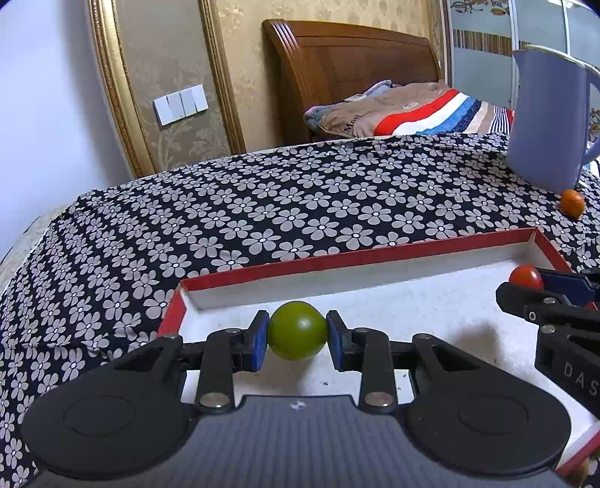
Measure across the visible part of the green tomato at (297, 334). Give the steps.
Actual size ≈ 3.1 cm
Opposite edges: (297, 300), (297, 359)
Apparent size = 359 - 300 = 59 px
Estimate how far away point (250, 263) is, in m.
0.268
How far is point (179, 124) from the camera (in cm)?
77.8
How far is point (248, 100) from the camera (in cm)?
95.7
